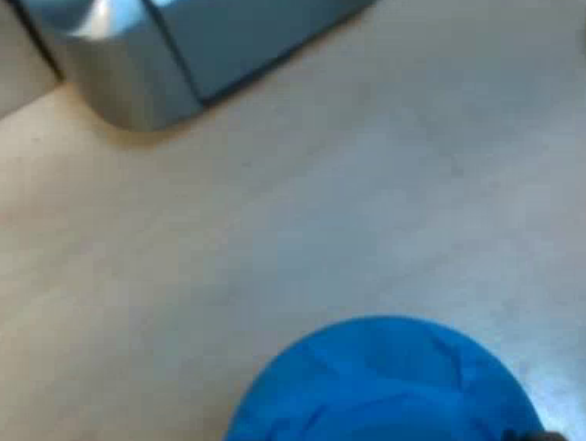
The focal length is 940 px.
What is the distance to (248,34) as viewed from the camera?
233mm

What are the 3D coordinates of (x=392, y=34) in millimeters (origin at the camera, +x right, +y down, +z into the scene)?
(28, -51, 266)

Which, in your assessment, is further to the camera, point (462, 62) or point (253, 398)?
point (462, 62)

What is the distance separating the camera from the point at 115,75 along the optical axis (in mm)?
224

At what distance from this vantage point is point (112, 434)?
9.48 inches

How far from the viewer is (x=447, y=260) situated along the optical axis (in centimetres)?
24.9

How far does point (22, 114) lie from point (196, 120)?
0.046 meters

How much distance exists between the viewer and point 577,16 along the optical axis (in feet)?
0.871

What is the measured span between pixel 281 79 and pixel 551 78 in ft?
0.245

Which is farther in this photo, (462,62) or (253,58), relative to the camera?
(462,62)

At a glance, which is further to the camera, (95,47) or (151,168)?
(151,168)

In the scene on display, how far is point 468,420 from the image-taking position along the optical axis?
0.125 meters

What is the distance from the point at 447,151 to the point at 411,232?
2.5 centimetres

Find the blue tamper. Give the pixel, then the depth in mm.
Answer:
(383,390), 129 mm

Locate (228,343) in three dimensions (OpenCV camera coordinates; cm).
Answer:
(-1.7, 3.2, 24.6)

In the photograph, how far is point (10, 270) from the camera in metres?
0.252

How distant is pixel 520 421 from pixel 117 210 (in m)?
0.150

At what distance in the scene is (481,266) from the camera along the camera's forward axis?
24.9cm
